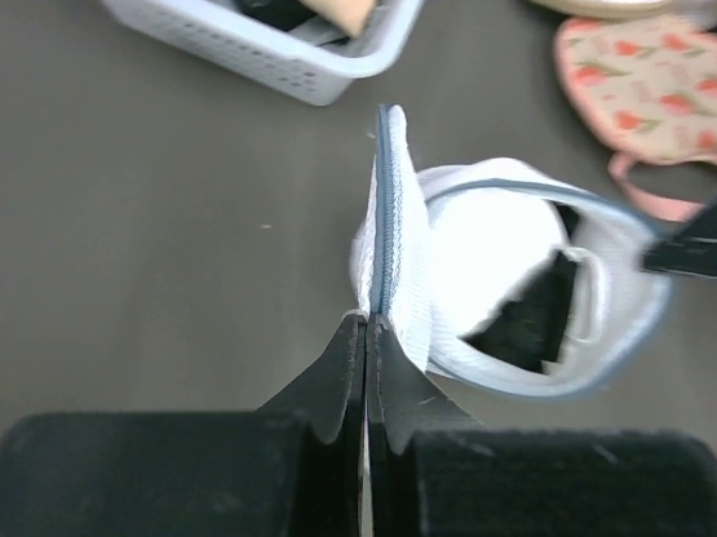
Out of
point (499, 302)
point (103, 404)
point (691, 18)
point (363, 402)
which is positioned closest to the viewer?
point (363, 402)

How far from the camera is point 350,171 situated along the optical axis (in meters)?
0.42

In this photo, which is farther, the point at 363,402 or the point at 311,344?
the point at 311,344

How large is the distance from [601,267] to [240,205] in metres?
0.26

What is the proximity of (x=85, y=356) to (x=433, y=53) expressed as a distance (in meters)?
0.39

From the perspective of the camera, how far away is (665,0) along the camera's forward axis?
0.46 metres

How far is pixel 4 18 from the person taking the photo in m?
0.40

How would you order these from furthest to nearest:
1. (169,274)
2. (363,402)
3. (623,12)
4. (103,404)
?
(623,12), (169,274), (103,404), (363,402)

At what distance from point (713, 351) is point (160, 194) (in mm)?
490

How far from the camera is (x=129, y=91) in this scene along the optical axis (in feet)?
1.32

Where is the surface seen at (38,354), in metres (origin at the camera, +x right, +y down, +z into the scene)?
(-0.214, 0.057, 0.337)

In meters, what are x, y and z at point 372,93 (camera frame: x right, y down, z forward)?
(0.013, -0.157, 0.450)

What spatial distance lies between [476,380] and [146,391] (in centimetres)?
21.9

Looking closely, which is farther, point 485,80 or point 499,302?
point 485,80

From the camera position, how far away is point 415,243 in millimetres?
169

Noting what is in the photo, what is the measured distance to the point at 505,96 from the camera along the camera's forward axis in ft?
1.58

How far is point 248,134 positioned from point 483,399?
0.28 metres

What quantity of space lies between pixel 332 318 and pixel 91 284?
17.4 cm

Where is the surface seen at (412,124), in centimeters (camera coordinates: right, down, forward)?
(4.9, -12.9, 44.9)

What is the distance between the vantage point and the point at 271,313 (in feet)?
1.23

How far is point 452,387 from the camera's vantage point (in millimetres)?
386

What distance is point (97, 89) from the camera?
399 mm

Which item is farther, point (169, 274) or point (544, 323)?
point (169, 274)
